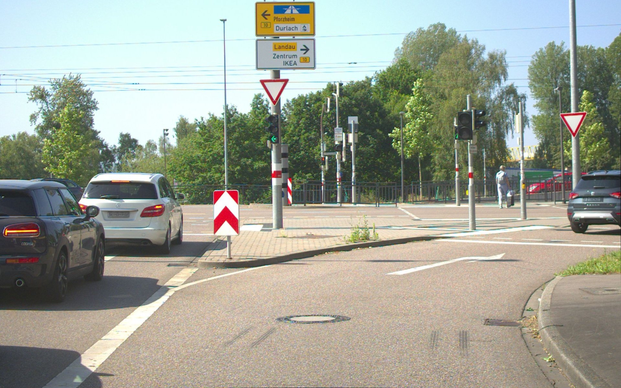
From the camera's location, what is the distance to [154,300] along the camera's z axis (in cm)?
1349

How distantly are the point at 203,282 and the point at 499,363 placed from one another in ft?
24.1

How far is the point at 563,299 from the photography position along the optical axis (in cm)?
1254

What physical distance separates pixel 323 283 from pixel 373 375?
24.0 feet

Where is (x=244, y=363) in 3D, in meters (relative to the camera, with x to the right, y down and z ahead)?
(-0.53, 1.41, 9.07)

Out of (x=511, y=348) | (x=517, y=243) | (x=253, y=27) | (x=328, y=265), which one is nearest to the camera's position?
(x=511, y=348)

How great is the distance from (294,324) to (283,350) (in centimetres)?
179

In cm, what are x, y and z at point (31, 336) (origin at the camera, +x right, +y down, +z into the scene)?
(-268, 140, 1069)

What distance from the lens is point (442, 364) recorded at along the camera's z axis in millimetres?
8985

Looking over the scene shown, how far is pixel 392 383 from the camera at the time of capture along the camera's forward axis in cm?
809

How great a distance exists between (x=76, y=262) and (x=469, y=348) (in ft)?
16.6

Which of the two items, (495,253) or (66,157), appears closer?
(495,253)

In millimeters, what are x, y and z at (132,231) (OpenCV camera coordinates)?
(-3239, 751, 20384)

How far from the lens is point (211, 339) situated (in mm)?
10287

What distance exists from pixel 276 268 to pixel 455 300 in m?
5.38

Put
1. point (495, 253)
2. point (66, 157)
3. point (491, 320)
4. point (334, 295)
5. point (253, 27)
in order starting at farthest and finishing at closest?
point (66, 157) > point (253, 27) > point (495, 253) > point (334, 295) > point (491, 320)

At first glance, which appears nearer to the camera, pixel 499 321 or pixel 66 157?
pixel 499 321

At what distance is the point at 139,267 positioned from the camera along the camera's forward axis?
18271 millimetres

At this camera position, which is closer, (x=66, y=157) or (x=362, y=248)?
(x=362, y=248)

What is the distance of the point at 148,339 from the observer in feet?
34.0

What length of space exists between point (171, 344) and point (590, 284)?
6290 millimetres

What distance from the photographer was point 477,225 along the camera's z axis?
1236 inches

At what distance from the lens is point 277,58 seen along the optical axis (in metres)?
30.5
